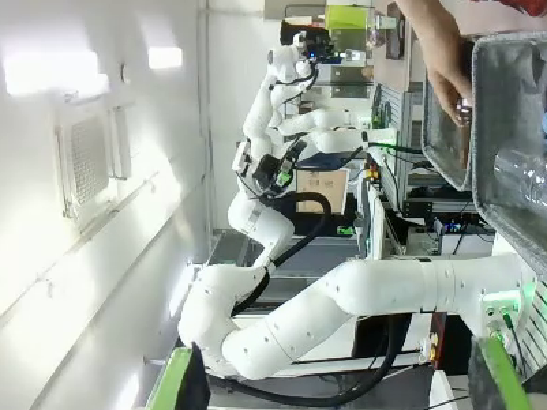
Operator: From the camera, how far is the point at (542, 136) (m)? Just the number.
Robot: 0.55
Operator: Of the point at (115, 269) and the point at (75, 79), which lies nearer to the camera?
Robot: point at (75, 79)
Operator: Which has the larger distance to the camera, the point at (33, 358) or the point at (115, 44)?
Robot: point at (115, 44)
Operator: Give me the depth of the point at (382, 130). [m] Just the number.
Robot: 2.33
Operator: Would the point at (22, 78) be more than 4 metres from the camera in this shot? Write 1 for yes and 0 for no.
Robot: 0
